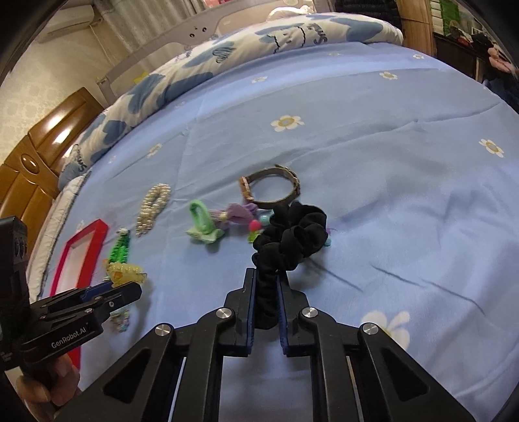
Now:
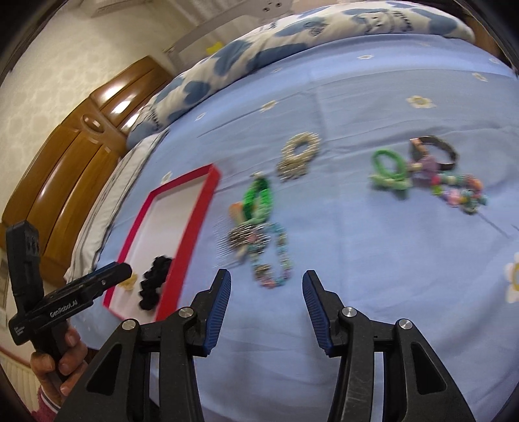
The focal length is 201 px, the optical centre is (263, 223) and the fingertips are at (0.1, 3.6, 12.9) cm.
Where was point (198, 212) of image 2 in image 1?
[88, 266]
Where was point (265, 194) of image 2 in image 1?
[119, 252]
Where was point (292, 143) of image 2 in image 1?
[149, 197]
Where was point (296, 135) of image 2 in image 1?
[152, 188]
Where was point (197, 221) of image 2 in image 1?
[87, 273]
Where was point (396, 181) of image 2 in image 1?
[204, 234]
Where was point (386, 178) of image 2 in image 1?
[196, 232]
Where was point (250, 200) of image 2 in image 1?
[112, 257]
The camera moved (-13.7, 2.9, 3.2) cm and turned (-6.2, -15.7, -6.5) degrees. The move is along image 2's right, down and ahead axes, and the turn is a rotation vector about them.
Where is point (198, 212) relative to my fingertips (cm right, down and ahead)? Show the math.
Same point in image 1: (88, 266)
Lens distortion: too large to triangulate
Estimated depth ≈ 28.7 cm
Right of the camera ≈ -9.7 cm
Down from the camera ≈ -1.6 cm
From the fingertips = (right, down, depth) − fingertips = (-9.7, -1.6, 28.7) − (0.1, 3.6, 12.9) = (-9.8, -5.2, 15.8) cm
Between the fingers? no
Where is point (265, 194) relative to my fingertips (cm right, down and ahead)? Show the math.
Same point in image 1: (119, 252)
Lens distortion: too large to triangulate
Estimated depth ≈ 24.8 cm
Right of the camera = (x − centre x) × depth ÷ focal length = (265 − 263) × 24.8 ÷ 201 = 0.2 cm
Down from the camera = (y − centre y) × depth ÷ focal length = (194 − 223) × 24.8 ÷ 201 = -3.6 cm
From the fingertips = (right, down, depth) − fingertips = (0.2, -3.6, 24.8) − (0.1, 3.6, 12.9) = (0.1, -7.2, 11.9) cm
Between the fingers? no
